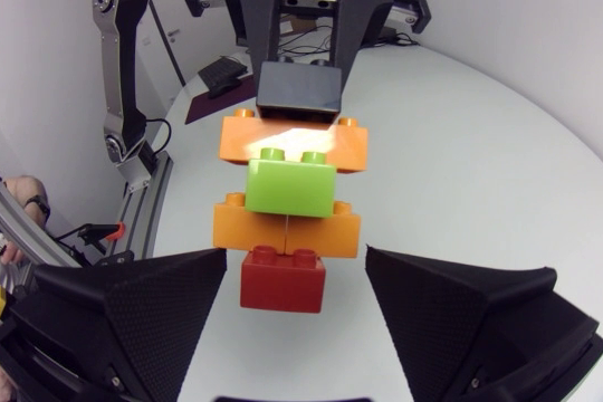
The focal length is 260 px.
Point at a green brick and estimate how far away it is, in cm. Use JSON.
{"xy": [290, 185], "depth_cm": 8.9}
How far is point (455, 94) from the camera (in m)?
0.48
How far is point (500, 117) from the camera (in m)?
0.39
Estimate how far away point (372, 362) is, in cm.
18.7
